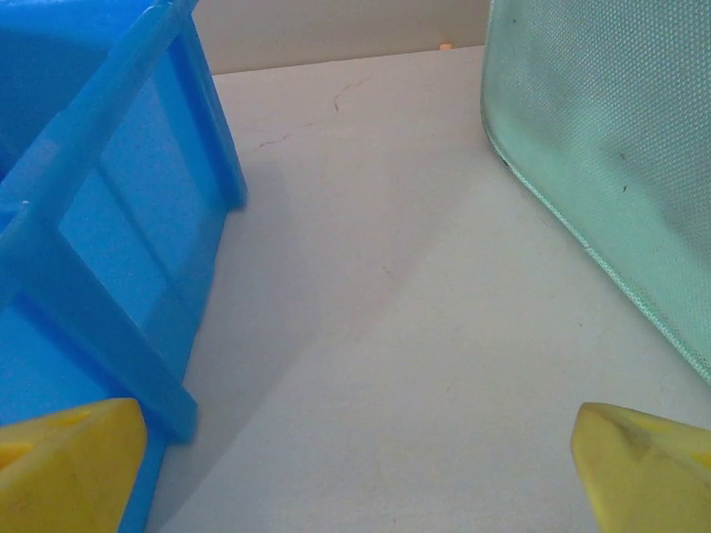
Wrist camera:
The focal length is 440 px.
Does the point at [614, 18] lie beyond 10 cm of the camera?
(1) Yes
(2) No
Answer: (1) Yes
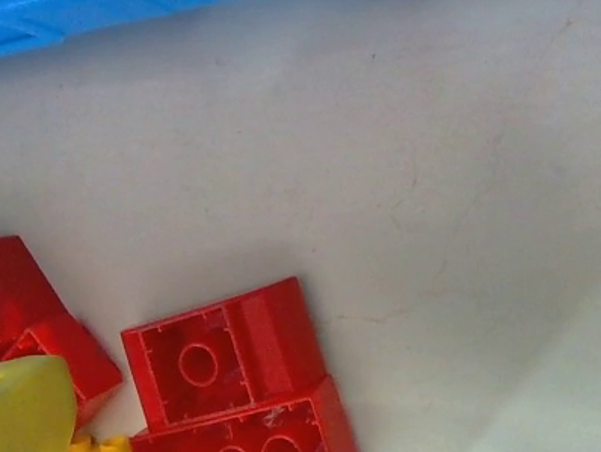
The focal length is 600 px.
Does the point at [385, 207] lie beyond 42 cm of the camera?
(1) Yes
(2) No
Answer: (2) No
